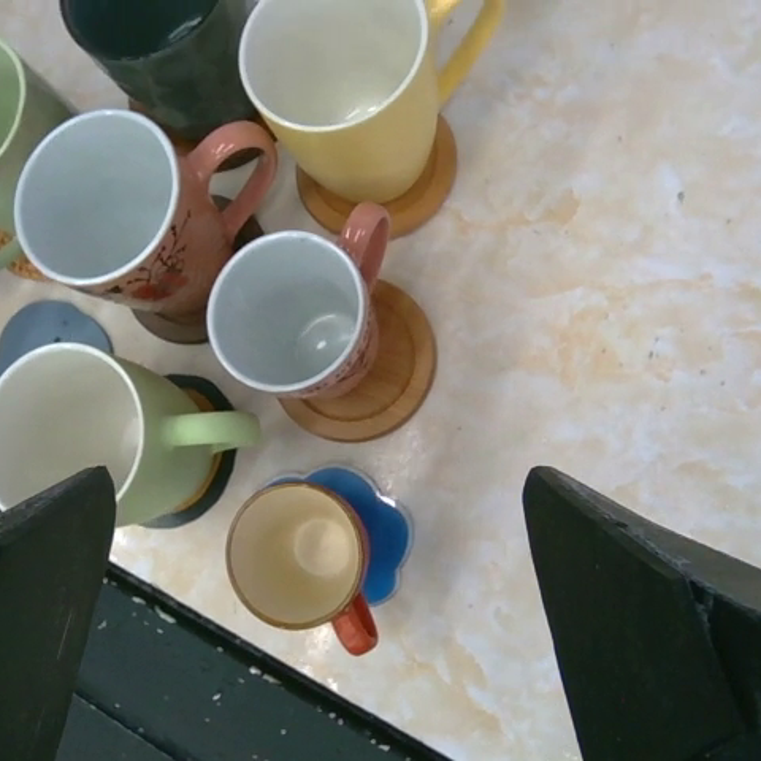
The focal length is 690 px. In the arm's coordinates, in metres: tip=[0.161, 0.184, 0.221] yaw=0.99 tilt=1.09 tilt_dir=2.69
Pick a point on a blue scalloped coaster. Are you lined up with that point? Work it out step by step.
Blue scalloped coaster: pixel (384, 519)
Going straight down, the gripper lands at: (422, 507)
Error right in the image ~ -0.019 m
Error up in the image ~ -0.005 m
Image right, in the arm's axes = (cos(yaw), sin(yaw)) = (cos(0.99), sin(0.99)) = (0.549, 0.836)
Image up, in the arm's axes = (-sin(yaw), cos(yaw)) = (-0.836, 0.549)
Move = error right * image right + error up * image up = -0.019 * (0.549, 0.836) + (-0.005) * (-0.836, 0.549) = (-0.006, -0.019) m
Target = tip + move = (0.161, 0.184) + (-0.006, -0.019) = (0.155, 0.165) m
Distance to move = sqrt((-0.006)**2 + (-0.019)**2) = 0.01992 m
Lined up (within 0.02 m)? 0.01992 < 0.02, so yes
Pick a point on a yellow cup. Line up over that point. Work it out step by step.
Yellow cup: pixel (347, 87)
Going straight down, the gripper lands at: (422, 507)
Error right in the image ~ -0.027 m
Error up in the image ~ 0.206 m
Image right, in the arm's axes = (cos(yaw), sin(yaw)) = (cos(0.99), sin(0.99)) = (0.549, 0.836)
Image up, in the arm's axes = (-sin(yaw), cos(yaw)) = (-0.836, 0.549)
Move = error right * image right + error up * image up = -0.027 * (0.549, 0.836) + 0.206 * (-0.836, 0.549) = (-0.187, 0.091) m
Target = tip + move = (0.161, 0.184) + (-0.187, 0.091) = (-0.026, 0.275) m
Distance to move = sqrt((-0.187)**2 + 0.091**2) = 0.208 m
Lined up before moving (within 0.02 m)? 0.208 >= 0.02, so no
